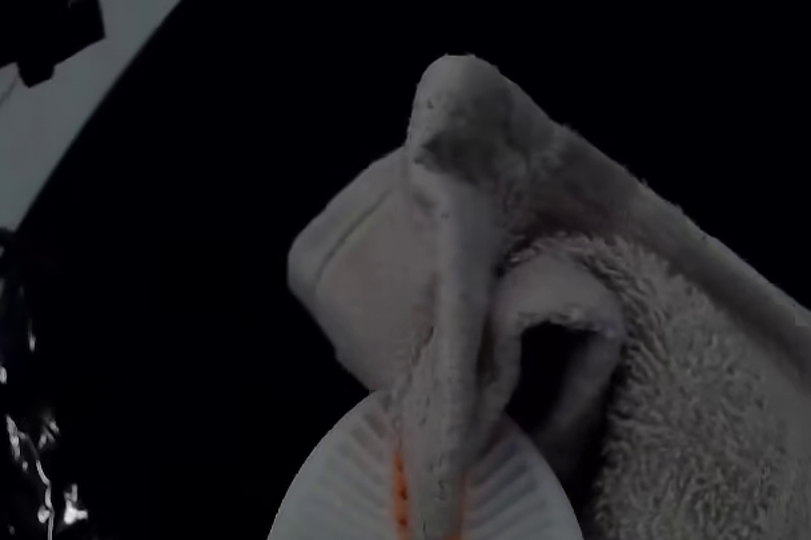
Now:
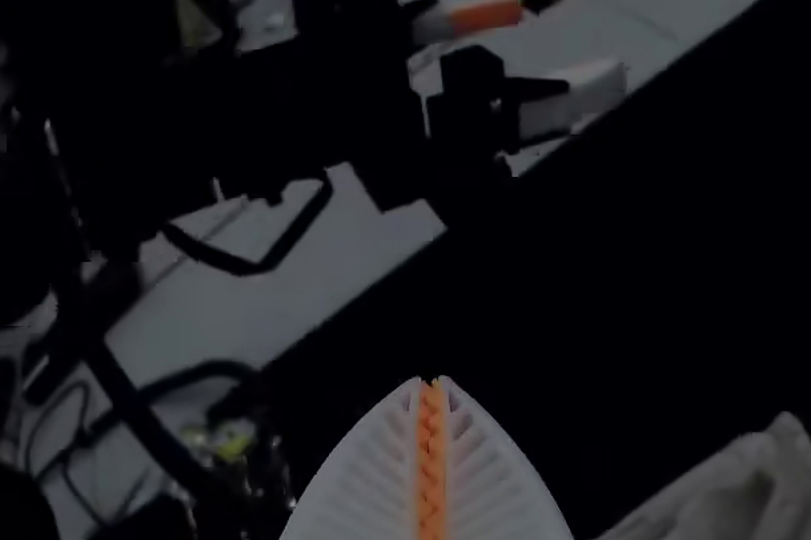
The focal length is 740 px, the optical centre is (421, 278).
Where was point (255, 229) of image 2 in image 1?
[18, 105]
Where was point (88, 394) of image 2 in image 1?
out of view
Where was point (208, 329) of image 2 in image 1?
out of view
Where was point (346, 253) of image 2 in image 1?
[85, 93]
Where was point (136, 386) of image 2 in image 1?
out of view
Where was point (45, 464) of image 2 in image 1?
out of view
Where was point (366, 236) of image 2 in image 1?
[101, 71]
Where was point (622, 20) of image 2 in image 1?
out of view
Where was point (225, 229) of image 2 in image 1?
out of view
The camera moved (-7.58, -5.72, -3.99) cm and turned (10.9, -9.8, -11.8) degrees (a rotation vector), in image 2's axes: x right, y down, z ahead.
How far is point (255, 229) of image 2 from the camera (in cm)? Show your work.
Same point in image 1: (18, 105)
Lens distortion: too large to triangulate
Estimated depth ≈ 63.1 cm
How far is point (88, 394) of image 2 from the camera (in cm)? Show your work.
Same point in image 1: out of view, so can't triangulate
Estimated depth ≈ 64.6 cm
